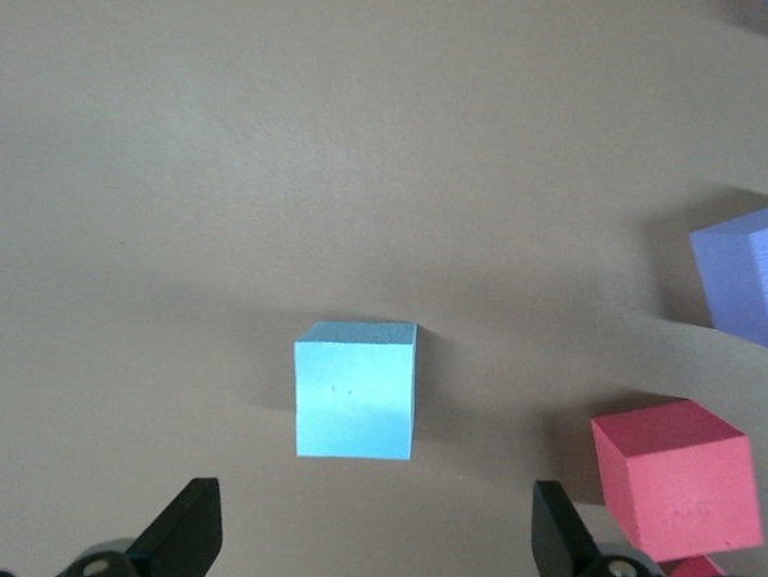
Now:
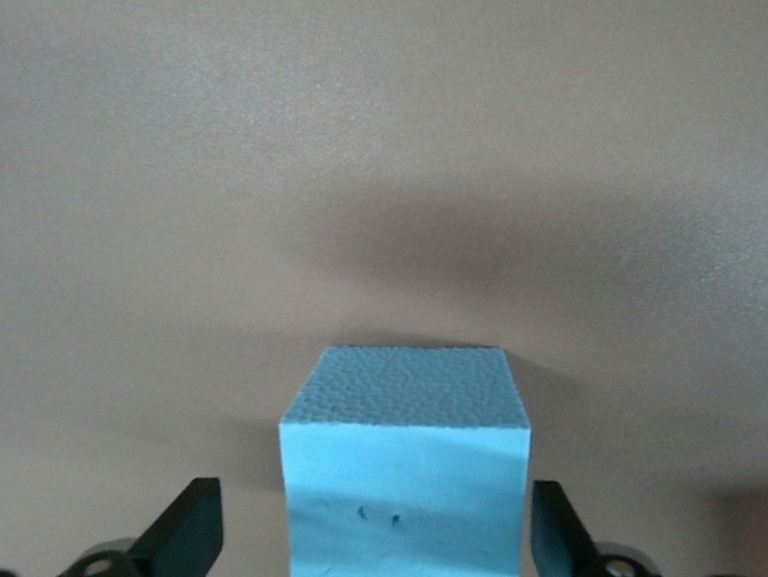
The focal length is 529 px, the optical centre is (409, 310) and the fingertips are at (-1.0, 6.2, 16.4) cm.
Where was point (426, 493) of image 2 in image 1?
[364, 378]
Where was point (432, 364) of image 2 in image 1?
[375, 327]
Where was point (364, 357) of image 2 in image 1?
[339, 324]
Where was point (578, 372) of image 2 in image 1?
[458, 337]
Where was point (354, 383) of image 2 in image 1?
[331, 332]
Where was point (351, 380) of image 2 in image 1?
[330, 331]
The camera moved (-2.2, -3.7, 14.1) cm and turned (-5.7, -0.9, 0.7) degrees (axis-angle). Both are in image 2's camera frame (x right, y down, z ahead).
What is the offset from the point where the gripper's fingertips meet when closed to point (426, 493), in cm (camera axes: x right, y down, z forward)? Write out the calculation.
Match in image 1: (364, 378)
Lens distortion: small
Without the rotation = (364, 378) rotated by (5.7, 0.9, -0.7) degrees = (373, 325)
Parallax in y = 325 - 493 = -168 px
Pixels from centre = 325 - 310 = 15 px
Depth = (focal length * move down - pixels from centre * move ahead) / parallax = (529 * (-3.7) - 15 * 14.1) / (-168) = (-1957.3 - 211.5) / (-168) = -2168.8 / (-168) = 12.9 cm
Right of the camera = (x - centre x) * depth / focal length = (426 - 409) * 12.9 / 529 = 0.4 cm
Down from the camera = (y - centre y) * depth / focal length = (493 - 310) * 12.9 / 529 = 4.5 cm
Offset = (right, down, depth) - fingertips = (0.4, 4.5, 12.9) - (-1.0, 6.2, 16.4) = (1.4, -1.7, -3.5) cm
Between the fingers? no
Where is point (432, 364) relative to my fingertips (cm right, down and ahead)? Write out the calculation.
Match in image 1: (375, 327)
Lens distortion: small
Without the rotation = (375, 327) rotated by (5.7, 0.9, -0.7) degrees = (383, 275)
Parallax in y = 275 - 364 = -89 px
Pixels from centre = 275 - 310 = -35 px
Depth = (focal length * move down - pixels from centre * move ahead) / parallax = (529 * (-3.7) - (-35) * 14.1) / (-89) = (-1957.3 - (-493.5)) / (-89) = -1463.8 / (-89) = 16.4 cm
Right of the camera = (x - centre x) * depth / focal length = (432 - 409) * 16.4 / 529 = 0.7 cm
Down from the camera = (y - centre y) * depth / focal length = (364 - 310) * 16.4 / 529 = 1.7 cm
Offset = (right, down, depth) - fingertips = (0.7, 1.7, 16.4) - (-1.0, 6.2, 16.4) = (1.7, -4.5, 0.0) cm
Between the fingers? no
